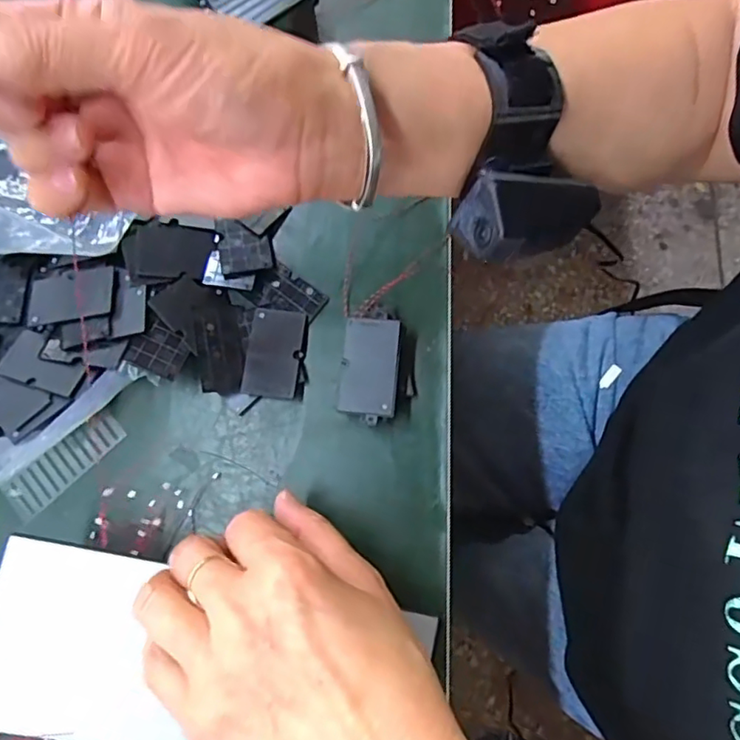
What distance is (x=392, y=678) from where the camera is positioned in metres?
0.207

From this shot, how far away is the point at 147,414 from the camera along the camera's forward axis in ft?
1.053

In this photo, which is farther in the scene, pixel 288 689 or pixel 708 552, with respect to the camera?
pixel 708 552

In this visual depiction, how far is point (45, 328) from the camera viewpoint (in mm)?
314

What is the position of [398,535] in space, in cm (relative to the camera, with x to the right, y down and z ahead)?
(1.5, 8.5, 30.0)

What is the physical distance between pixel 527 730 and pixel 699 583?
0.845 m

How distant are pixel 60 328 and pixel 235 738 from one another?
0.221 meters

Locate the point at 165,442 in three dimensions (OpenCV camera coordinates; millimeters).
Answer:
(-112, 39, 318)

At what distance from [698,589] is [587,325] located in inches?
11.20

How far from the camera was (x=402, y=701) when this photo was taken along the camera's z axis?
0.663 ft

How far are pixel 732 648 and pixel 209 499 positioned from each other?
24.7 centimetres

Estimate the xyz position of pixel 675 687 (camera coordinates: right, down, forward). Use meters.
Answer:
(0.140, 0.146, 0.267)

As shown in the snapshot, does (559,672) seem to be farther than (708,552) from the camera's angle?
Yes

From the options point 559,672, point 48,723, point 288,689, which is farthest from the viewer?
point 559,672

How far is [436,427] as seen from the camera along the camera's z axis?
31.0 centimetres

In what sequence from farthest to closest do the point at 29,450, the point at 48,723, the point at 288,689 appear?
the point at 29,450, the point at 48,723, the point at 288,689

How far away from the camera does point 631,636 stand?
0.307m

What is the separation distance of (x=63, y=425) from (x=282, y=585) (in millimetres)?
159

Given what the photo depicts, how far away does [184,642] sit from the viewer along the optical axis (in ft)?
0.705

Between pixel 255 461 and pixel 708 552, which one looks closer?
pixel 708 552

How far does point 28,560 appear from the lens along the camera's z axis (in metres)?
0.262

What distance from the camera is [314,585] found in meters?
0.215

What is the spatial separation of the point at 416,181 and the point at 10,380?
0.236 metres
